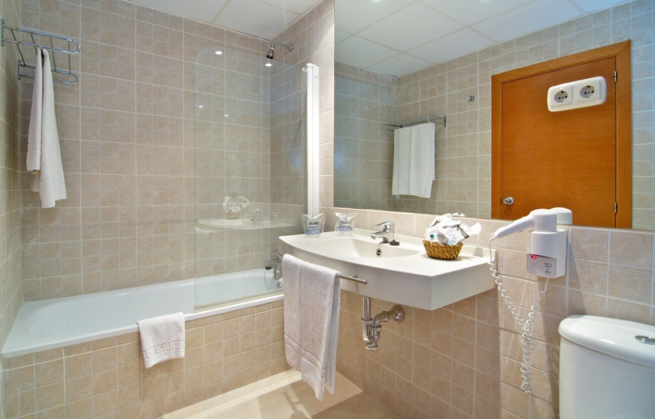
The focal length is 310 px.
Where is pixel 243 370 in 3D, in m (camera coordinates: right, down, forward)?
(-0.50, 0.96, 1.83)

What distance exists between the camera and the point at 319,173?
2.13 metres

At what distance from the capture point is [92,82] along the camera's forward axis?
6.65 ft

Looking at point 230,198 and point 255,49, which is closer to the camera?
point 230,198

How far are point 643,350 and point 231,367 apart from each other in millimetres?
1782

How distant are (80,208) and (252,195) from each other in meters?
1.14

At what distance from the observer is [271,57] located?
2.16 metres

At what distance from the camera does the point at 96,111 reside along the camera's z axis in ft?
6.72

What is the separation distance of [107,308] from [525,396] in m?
2.36

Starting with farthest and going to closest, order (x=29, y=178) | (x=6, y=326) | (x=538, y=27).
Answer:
(x=29, y=178)
(x=6, y=326)
(x=538, y=27)

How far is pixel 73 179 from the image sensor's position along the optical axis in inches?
78.5

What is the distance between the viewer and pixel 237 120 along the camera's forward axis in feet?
6.39

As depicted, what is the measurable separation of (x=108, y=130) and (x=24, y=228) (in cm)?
77

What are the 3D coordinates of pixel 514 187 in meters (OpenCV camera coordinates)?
(0.70, -0.08, 1.14)

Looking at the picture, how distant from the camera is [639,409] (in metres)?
0.75

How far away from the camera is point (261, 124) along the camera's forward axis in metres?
2.04

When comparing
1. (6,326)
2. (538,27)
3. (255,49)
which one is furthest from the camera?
(255,49)

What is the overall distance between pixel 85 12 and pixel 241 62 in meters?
1.10

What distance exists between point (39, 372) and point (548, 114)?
7.49ft

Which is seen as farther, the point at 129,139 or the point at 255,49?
the point at 255,49

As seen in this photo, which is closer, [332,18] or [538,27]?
[538,27]

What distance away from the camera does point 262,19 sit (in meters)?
2.31

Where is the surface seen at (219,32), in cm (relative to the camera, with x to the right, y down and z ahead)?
(-87, -142, 247)
